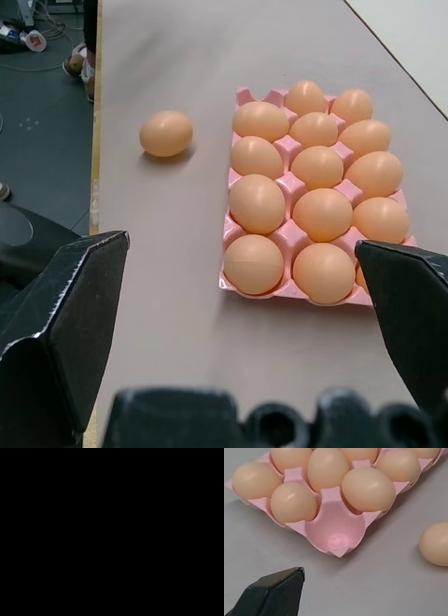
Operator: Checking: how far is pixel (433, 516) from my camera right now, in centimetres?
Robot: 29.4 cm
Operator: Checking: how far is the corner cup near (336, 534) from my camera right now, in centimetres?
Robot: 27.1 cm
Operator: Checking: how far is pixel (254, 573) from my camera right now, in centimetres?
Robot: 26.0 cm
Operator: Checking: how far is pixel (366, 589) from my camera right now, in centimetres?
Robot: 24.4 cm
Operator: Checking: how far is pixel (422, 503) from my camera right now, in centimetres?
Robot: 30.8 cm
